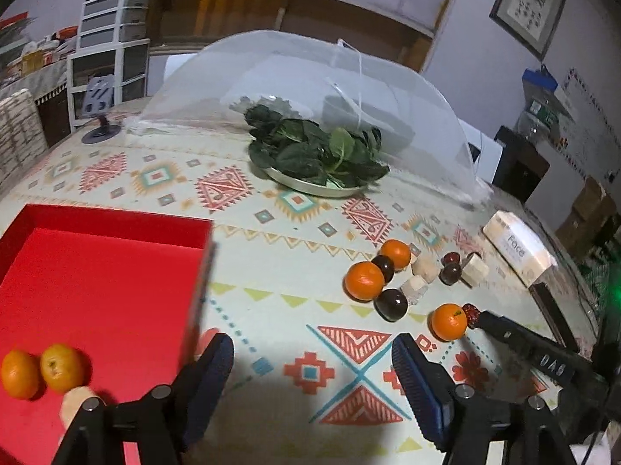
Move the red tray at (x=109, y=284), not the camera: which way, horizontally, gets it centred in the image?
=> right
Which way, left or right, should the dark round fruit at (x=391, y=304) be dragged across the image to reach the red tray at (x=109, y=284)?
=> left
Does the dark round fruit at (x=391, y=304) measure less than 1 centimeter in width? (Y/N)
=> N
